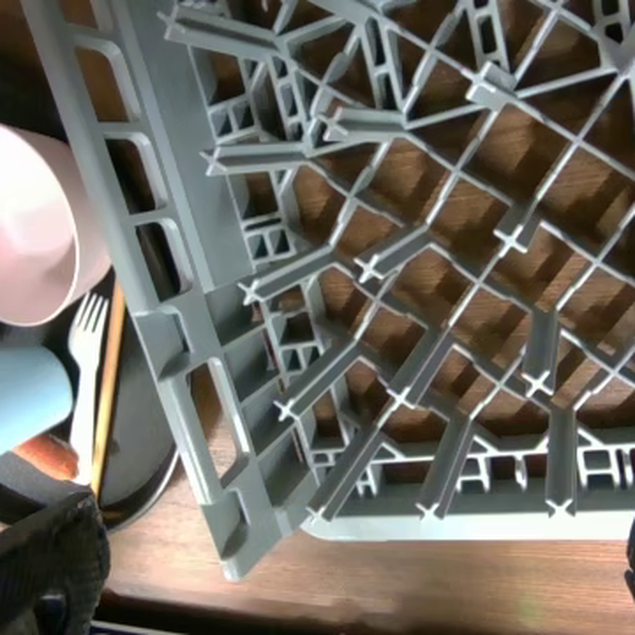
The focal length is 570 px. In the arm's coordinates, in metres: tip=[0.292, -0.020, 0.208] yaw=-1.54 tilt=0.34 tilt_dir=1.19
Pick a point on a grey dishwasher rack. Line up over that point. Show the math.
Grey dishwasher rack: pixel (551, 265)
Going straight down, the gripper lands at: (503, 269)
Offset right in the picture ≈ 0.023 m
Offset up in the picture ≈ 0.003 m
Picture right, in the arm's axes = (cos(yaw), sin(yaw)) = (cos(-1.54), sin(-1.54)) = (0.031, -1.000)
Picture up, in the arm's axes = (-sin(yaw), cos(yaw)) = (1.000, 0.031)
Move = offset right × picture right + offset up × picture up = 0.023 × (0.031, -1.000) + 0.003 × (1.000, 0.031) = (0.004, -0.023) m
Target = tip + move = (0.292, -0.020) + (0.004, -0.023) = (0.296, -0.043) m
Length of the move = √(0.004² + (-0.023)²) = 0.023 m
Lined up before moving (within 0.02 m)? 0.023 ≥ 0.02, so no
